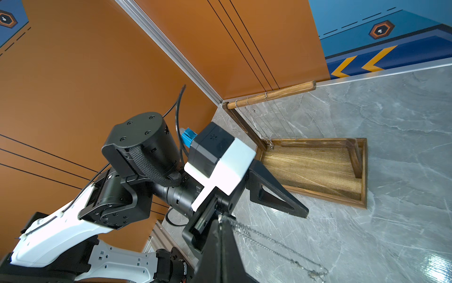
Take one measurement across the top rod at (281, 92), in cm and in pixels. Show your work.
Physical span ~ 22.0 cm
Opposite edges: (226, 106), (315, 85)
Apparent span = sqrt((315 - 226)**2 + (106 - 85)**2) = 91 px
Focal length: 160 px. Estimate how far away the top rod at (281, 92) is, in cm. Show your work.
Distance = focal length * physical span / apparent span = 160 * 22.0 / 91 = 38.7 cm
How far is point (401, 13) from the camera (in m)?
0.377
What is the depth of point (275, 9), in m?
0.483
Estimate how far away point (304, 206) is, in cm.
19.2
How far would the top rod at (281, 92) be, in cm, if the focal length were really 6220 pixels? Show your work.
Distance = focal length * physical span / apparent span = 6220 * 22.0 / 91 = 1503.7 cm
